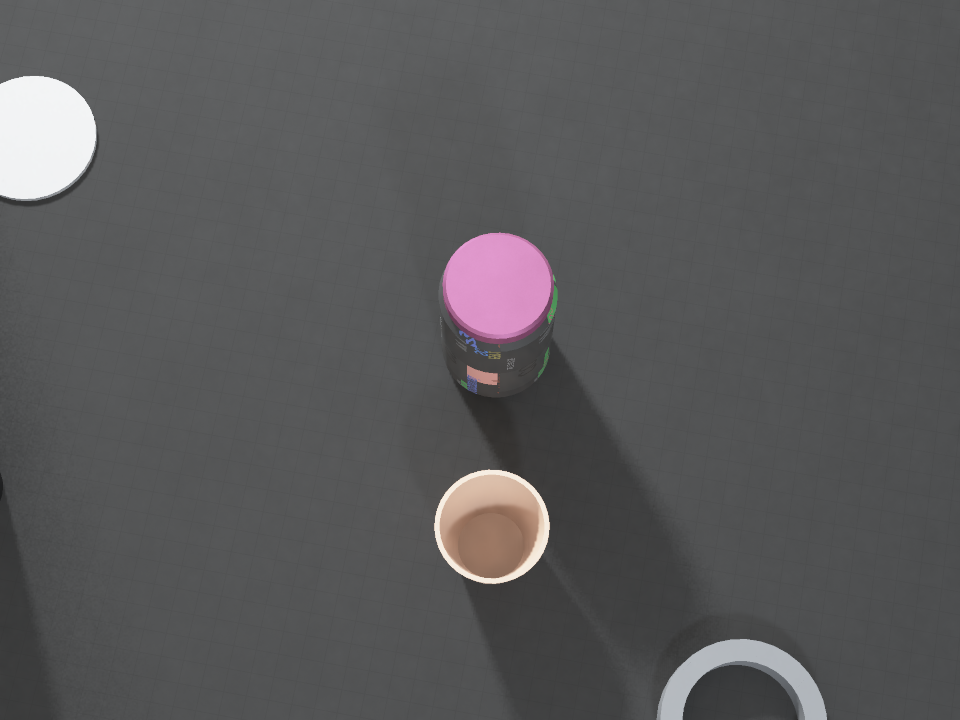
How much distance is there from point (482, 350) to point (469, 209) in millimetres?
175

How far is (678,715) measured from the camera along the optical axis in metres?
1.065

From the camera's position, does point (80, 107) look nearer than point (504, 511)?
No

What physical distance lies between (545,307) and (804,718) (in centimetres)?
30.4

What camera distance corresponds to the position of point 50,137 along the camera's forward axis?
1.190 m

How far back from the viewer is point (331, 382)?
1.147 metres

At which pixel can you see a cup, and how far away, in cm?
(491, 526), 111.7 cm

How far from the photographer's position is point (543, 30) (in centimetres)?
121.7

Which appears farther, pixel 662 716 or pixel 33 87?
pixel 33 87

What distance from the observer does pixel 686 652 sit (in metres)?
1.099

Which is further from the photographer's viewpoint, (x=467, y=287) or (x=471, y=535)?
(x=471, y=535)

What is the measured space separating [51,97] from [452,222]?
0.963ft

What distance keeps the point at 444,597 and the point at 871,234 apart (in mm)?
381

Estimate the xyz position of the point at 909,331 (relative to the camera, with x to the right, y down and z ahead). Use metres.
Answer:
(0.288, -0.019, 1.157)

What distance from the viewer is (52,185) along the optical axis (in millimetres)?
1180

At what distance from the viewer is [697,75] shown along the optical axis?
3.962 ft

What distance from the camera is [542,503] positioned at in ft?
3.439

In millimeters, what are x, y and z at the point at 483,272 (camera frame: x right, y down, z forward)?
(2, -52, 1025)
